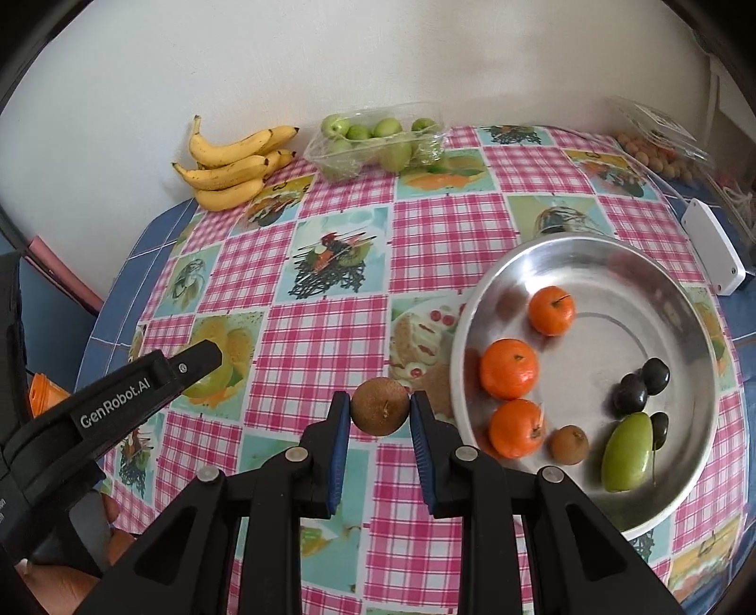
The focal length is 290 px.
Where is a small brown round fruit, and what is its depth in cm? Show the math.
Position in the image: (379, 400)
Edge pixels: (380, 377), (380, 435)
Apparent size = 435 − 377 = 58 px
Physical size ≈ 2.5 cm
Distance = focal length × physical size / apparent size = 290 × 2.5 / 58 = 12.5 cm
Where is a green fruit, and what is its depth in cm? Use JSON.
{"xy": [387, 127], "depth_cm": 34.9}
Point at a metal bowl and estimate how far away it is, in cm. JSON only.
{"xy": [607, 334], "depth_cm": 18.1}
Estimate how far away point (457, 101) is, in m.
0.341
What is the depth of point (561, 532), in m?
0.040
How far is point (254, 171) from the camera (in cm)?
37.6
